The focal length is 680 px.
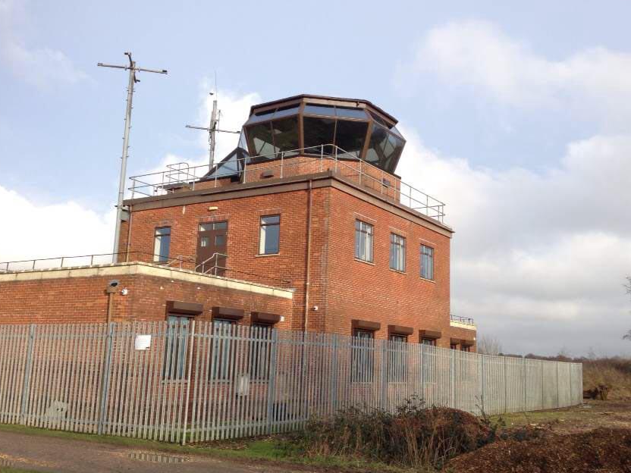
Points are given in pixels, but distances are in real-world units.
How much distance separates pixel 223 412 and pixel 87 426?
3142 millimetres

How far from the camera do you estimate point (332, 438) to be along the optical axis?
13656 mm

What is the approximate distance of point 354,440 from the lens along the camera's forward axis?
1362cm

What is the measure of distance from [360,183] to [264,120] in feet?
16.1

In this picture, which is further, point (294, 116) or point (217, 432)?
point (294, 116)

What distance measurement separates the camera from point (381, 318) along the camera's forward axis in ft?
84.6

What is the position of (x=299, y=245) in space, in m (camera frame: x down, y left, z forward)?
(0.31, 0.55, 23.76)

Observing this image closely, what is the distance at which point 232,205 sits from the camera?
84.7 ft

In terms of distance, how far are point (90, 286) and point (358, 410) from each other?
29.7 feet

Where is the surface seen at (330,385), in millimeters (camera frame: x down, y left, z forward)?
(3999, -396, 18135)

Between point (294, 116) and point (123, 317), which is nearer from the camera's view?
point (123, 317)

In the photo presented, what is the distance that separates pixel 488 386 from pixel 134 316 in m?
14.8

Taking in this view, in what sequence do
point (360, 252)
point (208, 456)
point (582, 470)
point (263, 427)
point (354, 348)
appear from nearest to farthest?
point (582, 470) < point (208, 456) < point (263, 427) < point (354, 348) < point (360, 252)

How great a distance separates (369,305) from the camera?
25.1m

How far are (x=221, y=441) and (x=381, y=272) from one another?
12690mm

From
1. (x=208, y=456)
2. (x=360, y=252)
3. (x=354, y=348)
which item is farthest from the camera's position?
(x=360, y=252)

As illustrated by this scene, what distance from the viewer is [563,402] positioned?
34.6 m

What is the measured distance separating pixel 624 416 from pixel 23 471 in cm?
2459

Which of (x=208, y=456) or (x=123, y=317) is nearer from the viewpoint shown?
(x=208, y=456)

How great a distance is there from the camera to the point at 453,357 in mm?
24118

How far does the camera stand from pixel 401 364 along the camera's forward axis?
68.5 feet

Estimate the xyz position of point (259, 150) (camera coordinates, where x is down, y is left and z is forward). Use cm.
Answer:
(-363, 235, 2840)

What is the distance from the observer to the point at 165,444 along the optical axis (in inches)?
541
